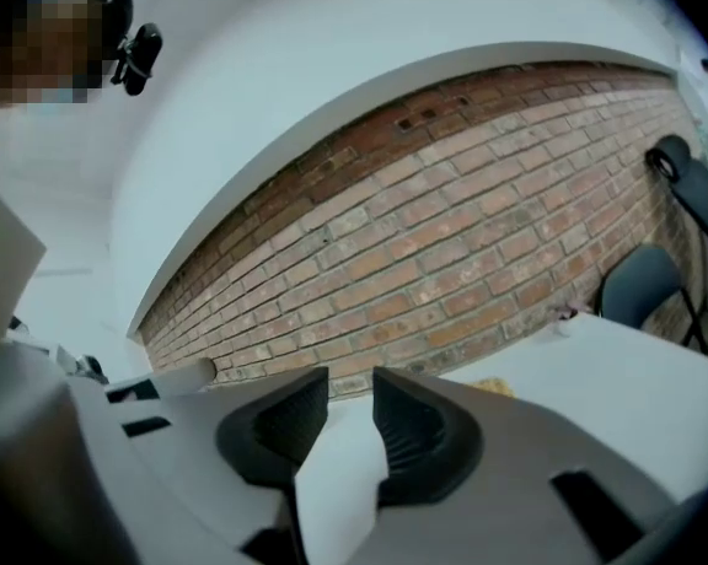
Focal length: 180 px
A string stretched from the spot at column 381, row 420 to the spot at column 347, row 133 would measure 59.8 centimeters.
The spot at column 347, row 133 appears at a camera distance of 42.8 centimeters.
A straight line from the spot at column 275, row 281 to the spot at column 408, row 219 would be 40.9 centimeters long.
The spot at column 315, row 248 and the spot at column 336, row 141 sit about 31.0 centimeters from each other.
The spot at column 275, row 281 sits 53.0 centimeters from the camera.
From where the picture was taken, the spot at column 381, row 420 is about 9.8 centimeters away.
